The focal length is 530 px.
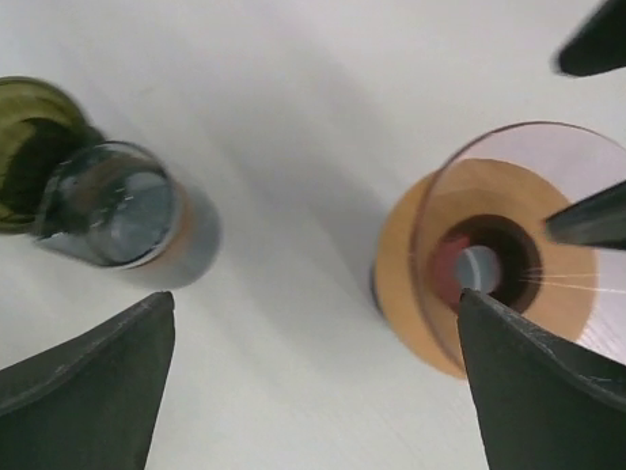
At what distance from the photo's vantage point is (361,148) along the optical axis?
435 mm

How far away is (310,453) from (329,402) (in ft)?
0.13

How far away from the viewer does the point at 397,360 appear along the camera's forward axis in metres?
0.41

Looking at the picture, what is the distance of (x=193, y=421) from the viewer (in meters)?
0.40

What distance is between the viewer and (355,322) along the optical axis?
415 millimetres

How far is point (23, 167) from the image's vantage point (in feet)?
1.31

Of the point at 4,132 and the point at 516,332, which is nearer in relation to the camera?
the point at 516,332

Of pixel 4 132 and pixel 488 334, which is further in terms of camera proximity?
pixel 4 132

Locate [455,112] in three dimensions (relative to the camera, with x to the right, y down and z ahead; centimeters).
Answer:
(11.9, -10.3, 44.1)

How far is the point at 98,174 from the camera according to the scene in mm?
329

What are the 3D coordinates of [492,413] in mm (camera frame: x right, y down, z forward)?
(41, 41, 120)

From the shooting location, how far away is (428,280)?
281 mm

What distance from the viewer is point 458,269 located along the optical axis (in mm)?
293

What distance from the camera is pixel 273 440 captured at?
0.40 m

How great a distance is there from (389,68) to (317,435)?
0.990ft

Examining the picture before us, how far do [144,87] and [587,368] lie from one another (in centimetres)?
42.0

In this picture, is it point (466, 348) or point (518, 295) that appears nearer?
point (466, 348)

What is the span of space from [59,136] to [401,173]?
0.26 meters

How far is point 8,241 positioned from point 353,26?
0.33m

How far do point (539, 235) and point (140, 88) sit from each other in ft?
1.07

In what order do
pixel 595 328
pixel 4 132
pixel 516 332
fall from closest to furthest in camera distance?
pixel 516 332
pixel 595 328
pixel 4 132

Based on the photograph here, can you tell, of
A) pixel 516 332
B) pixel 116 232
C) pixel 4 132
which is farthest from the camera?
pixel 116 232

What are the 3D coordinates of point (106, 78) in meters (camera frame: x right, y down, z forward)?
(-0.169, -0.129, 0.437)
